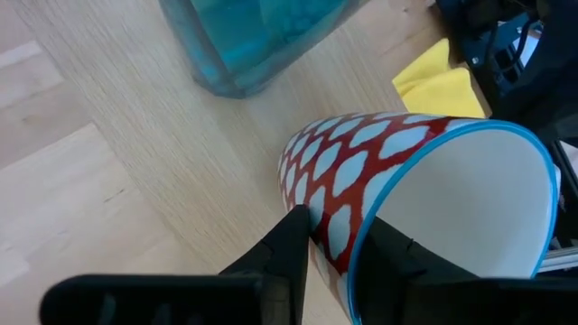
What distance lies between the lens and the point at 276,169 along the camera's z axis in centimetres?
21.1

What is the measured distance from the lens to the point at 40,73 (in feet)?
0.950

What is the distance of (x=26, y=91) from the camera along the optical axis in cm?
28.5

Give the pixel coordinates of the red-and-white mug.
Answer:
(424, 189)

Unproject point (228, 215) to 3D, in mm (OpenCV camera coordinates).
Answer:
(-43, 34, 199)

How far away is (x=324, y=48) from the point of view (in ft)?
0.738

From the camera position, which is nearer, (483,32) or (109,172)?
(109,172)

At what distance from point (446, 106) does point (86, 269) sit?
456mm

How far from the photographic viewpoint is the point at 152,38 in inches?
7.42

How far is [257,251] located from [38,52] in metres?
0.358

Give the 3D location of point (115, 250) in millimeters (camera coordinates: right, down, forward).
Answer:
(-184, 89, 303)

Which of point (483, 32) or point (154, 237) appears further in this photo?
point (483, 32)

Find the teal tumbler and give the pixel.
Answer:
(257, 41)

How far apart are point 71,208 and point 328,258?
1.021 ft

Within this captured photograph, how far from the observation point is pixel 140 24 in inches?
7.34

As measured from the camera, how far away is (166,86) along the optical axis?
0.190 metres

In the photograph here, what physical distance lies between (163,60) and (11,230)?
24.0 centimetres

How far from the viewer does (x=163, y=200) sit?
18.6cm

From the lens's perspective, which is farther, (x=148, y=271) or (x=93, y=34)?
(x=148, y=271)
